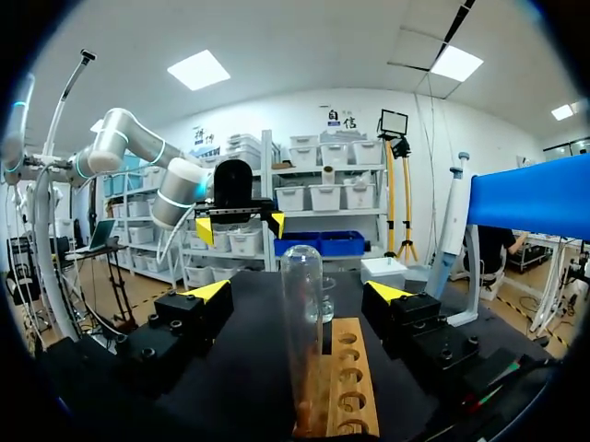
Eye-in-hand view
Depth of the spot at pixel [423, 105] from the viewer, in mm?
2061 mm.
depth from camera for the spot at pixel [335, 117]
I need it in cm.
226.3 cm.
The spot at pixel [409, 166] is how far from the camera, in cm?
213.0 cm.
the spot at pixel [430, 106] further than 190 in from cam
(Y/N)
N.
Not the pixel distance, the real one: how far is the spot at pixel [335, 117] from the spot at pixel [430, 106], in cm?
151.8 cm.
